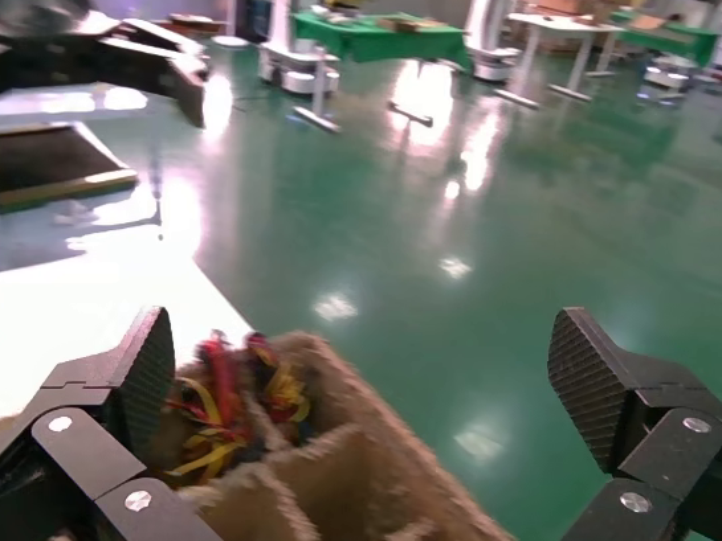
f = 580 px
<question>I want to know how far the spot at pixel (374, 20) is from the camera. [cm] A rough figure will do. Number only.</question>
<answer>373</answer>
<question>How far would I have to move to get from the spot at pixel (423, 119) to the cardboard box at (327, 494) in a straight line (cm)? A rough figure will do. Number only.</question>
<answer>397</answer>
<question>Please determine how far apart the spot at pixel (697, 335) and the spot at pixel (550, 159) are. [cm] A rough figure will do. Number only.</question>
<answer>177</answer>
